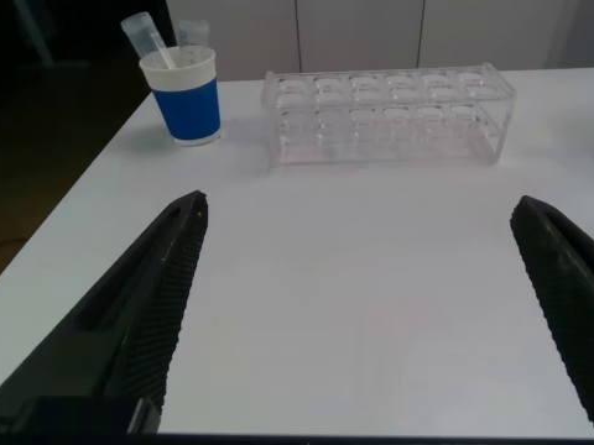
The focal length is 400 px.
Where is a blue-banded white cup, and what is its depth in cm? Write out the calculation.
Pixel: (182, 85)
Edges: (156, 98), (217, 94)
Span in the image = sqrt((217 - 156)^2 + (98 - 94)^2) = 61 px
Physical span ≈ 6.3 cm
Distance from the camera = focal length * physical span / span in the image = 400 * 6.3 / 61 = 41.3 cm
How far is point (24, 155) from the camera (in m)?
2.03
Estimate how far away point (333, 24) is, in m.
1.28
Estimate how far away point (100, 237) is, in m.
0.35
